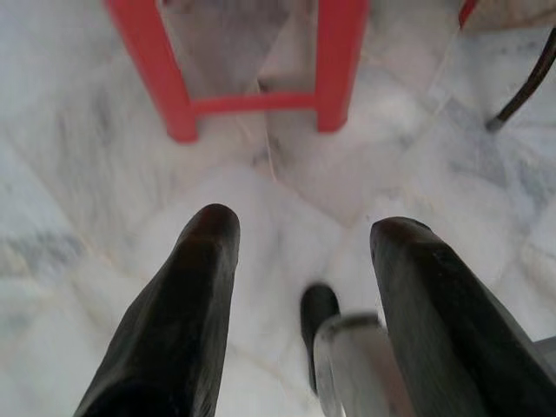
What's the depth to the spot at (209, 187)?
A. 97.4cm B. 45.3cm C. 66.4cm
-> C.
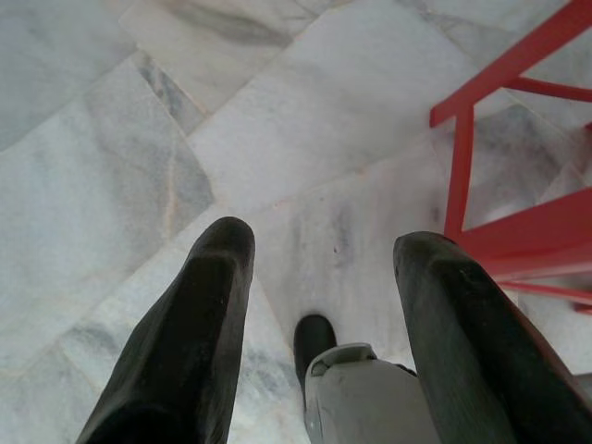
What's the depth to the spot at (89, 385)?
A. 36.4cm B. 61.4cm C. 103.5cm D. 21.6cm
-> B.
